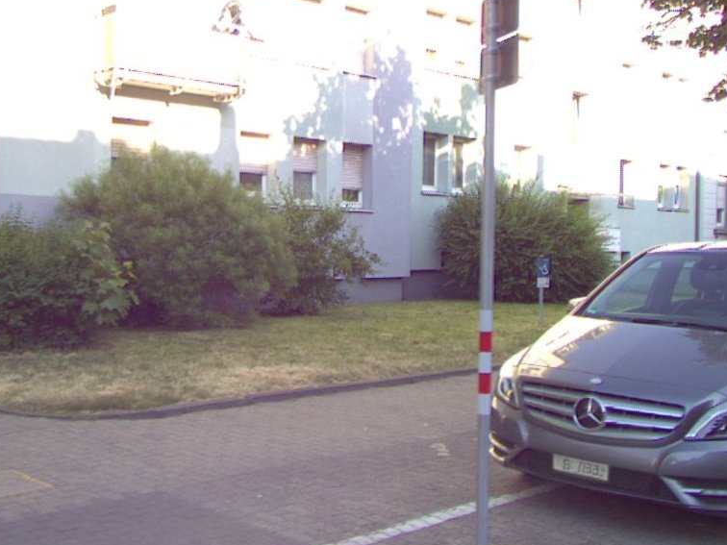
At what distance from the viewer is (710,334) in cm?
582

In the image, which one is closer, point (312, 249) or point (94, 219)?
point (94, 219)

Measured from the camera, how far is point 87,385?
28.2ft

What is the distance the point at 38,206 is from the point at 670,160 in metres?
22.5

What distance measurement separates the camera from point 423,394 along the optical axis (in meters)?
9.46

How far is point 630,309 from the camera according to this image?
657 centimetres

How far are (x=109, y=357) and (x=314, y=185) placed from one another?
9355 mm

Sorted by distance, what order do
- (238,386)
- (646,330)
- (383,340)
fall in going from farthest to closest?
(383,340) → (238,386) → (646,330)

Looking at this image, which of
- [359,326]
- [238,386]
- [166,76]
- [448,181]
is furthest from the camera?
[448,181]

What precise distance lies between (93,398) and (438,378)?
13.0ft

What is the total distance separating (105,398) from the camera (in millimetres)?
8141

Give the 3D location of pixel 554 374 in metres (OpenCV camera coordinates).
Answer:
(1.08, 0.57, 5.73)

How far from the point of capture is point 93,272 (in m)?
11.1

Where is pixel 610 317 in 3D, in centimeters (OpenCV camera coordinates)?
(155, 27, 635)

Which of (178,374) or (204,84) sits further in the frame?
(204,84)

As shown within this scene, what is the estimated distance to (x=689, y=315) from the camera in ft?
20.7

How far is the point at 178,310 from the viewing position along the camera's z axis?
12468 millimetres

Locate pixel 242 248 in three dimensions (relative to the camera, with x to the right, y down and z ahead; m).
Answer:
(-1.70, -0.32, 13.24)

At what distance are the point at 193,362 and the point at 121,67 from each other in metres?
6.44

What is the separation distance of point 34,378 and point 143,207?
3.88 metres

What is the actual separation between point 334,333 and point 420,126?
9.93 m

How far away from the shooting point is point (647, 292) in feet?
21.8
